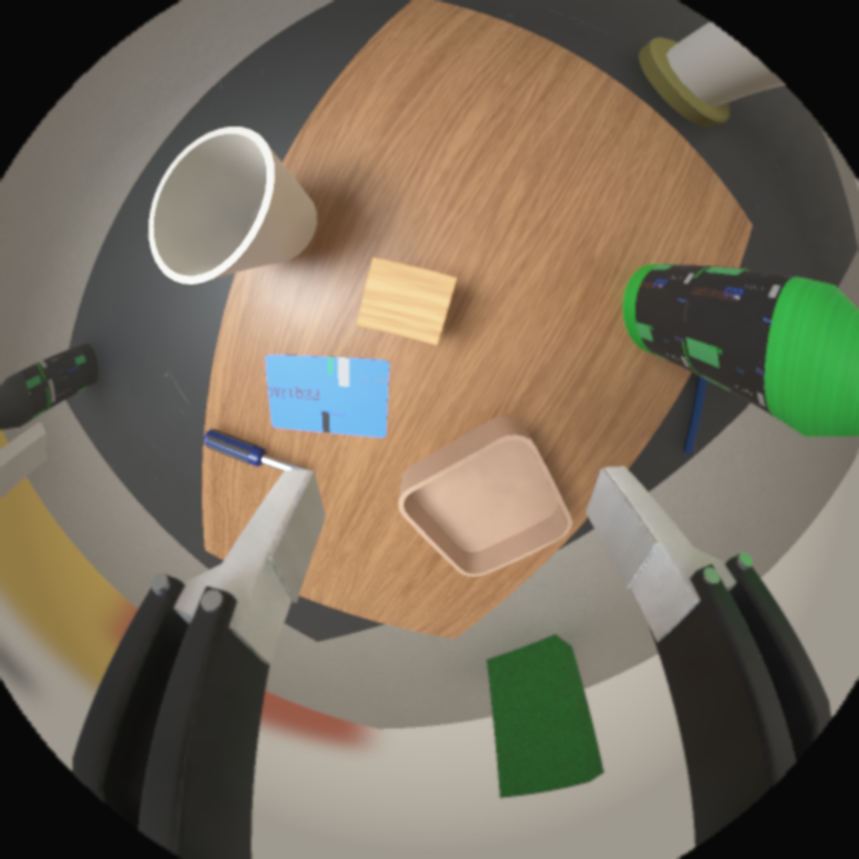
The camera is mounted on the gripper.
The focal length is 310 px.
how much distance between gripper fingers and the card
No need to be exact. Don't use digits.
fourteen centimetres
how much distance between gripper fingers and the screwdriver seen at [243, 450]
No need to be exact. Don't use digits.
nineteen centimetres
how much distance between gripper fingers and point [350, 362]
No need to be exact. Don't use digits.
thirteen centimetres
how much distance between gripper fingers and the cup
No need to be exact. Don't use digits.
nineteen centimetres
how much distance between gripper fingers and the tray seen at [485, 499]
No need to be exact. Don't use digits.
fifteen centimetres
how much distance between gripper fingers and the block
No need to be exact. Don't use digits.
nine centimetres
